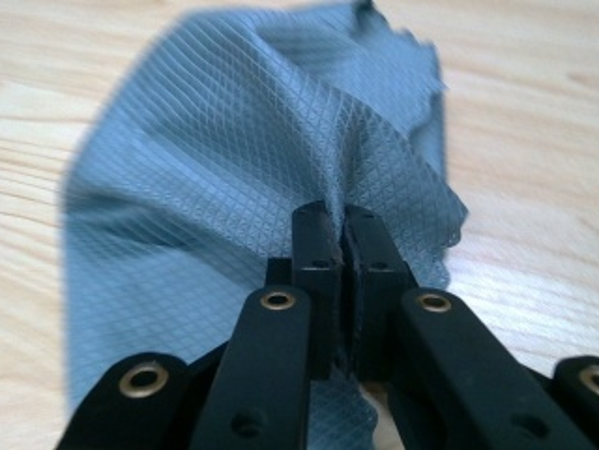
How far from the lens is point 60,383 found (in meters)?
0.11

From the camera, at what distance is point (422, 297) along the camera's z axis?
73 millimetres

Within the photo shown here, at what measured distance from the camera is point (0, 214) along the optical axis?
0.14 meters

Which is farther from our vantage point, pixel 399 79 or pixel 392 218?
pixel 399 79

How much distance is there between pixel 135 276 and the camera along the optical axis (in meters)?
0.11

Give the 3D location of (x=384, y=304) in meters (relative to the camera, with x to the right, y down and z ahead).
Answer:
(0.016, 0.015, 0.077)

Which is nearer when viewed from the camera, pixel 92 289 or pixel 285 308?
pixel 285 308

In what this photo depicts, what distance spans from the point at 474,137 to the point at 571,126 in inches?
1.39

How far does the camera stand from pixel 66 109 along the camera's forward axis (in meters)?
0.16

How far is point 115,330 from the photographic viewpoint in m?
0.10

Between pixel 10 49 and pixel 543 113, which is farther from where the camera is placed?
pixel 10 49

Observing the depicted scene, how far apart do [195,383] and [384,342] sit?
3.6 cm

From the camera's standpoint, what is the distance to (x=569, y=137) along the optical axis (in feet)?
0.46

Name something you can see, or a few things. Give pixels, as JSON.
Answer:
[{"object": "grey-blue waffle-weave cloth", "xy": [248, 158]}]

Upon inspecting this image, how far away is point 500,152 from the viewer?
14.0 centimetres

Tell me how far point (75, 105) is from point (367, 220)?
127 mm

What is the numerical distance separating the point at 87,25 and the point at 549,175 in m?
0.20

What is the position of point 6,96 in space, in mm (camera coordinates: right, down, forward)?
(-117, -51, 161)
